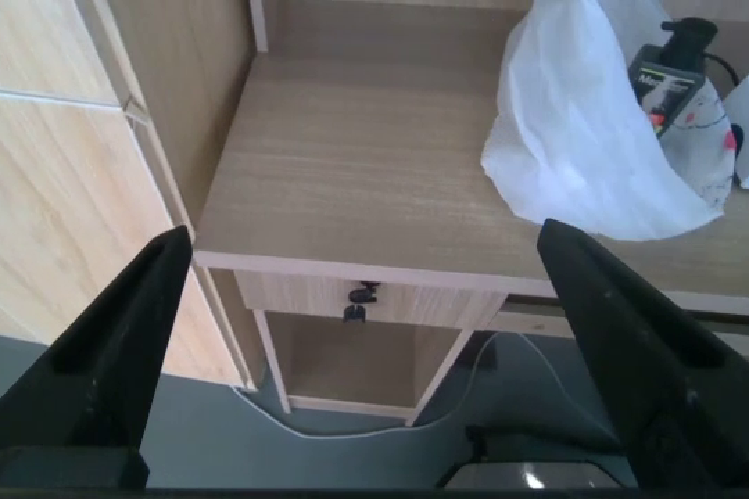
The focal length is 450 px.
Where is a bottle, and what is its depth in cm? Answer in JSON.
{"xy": [667, 69], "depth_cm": 41.5}
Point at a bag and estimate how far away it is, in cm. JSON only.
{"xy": [574, 161], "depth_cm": 39.0}
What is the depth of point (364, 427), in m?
0.992
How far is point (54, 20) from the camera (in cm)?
31.0
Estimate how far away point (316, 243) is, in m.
0.424
